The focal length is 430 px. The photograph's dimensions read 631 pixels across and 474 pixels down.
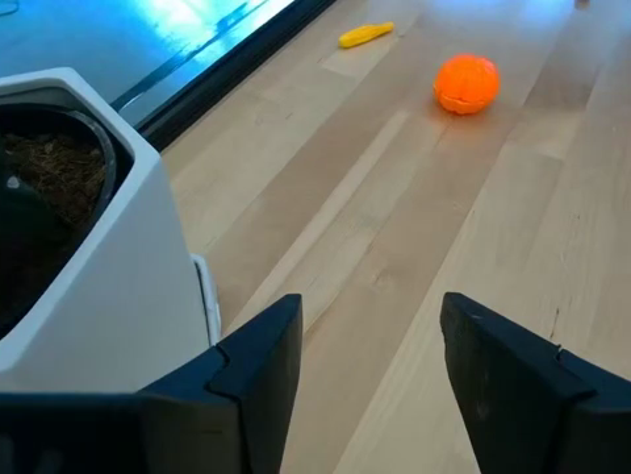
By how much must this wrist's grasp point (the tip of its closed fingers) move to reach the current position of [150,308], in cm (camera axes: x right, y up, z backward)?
(-7.7, -0.7, -5.5)

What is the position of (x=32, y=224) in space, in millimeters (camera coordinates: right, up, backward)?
(-96, 4, -147)

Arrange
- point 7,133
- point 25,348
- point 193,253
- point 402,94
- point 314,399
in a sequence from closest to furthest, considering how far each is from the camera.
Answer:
1. point 25,348
2. point 7,133
3. point 314,399
4. point 193,253
5. point 402,94

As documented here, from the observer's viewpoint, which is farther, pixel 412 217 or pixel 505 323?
pixel 412 217

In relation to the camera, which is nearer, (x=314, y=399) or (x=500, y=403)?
(x=500, y=403)

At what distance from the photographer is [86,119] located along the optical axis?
0.169 meters

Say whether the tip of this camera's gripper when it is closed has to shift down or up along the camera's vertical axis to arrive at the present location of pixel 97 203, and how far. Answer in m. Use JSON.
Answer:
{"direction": "up", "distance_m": 0.031}

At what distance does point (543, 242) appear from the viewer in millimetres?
278

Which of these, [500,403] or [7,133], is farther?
[7,133]

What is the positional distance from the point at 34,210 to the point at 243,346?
0.367 feet

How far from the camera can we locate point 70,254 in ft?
0.418

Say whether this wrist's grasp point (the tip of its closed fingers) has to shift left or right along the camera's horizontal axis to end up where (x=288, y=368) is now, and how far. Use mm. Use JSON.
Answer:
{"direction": "left", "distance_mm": 20}

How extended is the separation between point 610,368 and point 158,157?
252mm

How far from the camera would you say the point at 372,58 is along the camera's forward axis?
1.358ft

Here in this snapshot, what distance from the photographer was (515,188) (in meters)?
0.307

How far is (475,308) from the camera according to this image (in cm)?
9.3

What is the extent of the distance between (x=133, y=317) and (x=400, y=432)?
14.4cm

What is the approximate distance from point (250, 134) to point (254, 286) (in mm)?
145

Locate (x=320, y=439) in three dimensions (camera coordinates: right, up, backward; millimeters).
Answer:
(3, -104, -217)

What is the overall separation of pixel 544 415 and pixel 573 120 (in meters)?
0.359

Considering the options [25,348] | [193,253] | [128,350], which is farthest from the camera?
[193,253]

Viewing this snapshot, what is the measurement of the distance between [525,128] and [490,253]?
13.4 cm

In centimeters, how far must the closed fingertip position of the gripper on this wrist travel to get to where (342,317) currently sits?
15.0

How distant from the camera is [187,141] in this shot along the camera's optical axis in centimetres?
35.8

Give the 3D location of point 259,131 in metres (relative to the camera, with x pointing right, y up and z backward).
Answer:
(-0.047, 0.089, -0.361)

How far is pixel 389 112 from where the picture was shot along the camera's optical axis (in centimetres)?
36.6

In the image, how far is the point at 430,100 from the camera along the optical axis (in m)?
0.372
